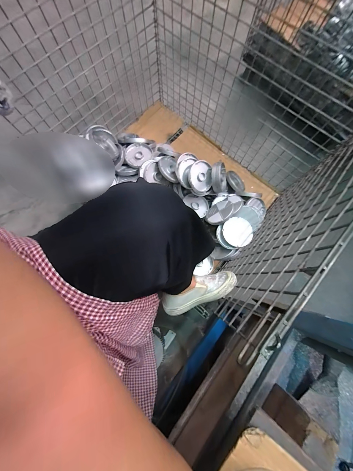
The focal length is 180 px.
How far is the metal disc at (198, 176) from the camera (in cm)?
87.6
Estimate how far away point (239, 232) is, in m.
0.840
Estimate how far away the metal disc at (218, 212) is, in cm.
89.3
